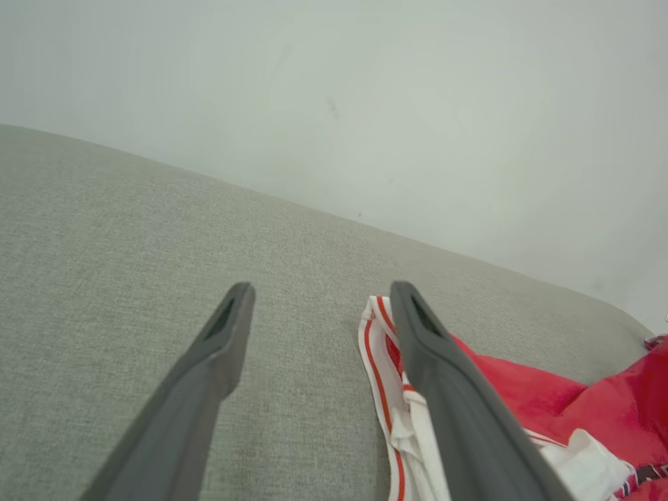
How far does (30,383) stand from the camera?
136 millimetres

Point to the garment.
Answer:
(494,378)

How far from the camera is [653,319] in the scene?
3.577ft

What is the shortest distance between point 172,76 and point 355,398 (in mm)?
585

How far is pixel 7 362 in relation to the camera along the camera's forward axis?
139 mm

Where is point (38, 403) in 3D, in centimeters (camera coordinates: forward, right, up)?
(13.1, -12.7, -6.6)

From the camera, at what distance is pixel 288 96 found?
59.1cm

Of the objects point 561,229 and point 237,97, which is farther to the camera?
point 561,229

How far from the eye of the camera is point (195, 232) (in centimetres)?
27.3

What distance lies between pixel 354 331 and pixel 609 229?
91.4 centimetres

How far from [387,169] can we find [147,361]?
0.602 m

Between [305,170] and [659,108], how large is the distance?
743mm

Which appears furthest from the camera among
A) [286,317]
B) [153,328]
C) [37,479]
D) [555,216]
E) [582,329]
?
[555,216]

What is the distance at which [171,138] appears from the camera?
597 millimetres

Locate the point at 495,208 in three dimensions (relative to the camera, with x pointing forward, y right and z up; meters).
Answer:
(0.775, 0.360, 0.094)

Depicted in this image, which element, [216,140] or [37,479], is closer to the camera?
[37,479]

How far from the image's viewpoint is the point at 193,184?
35.6 centimetres

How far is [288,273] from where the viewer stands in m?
0.272
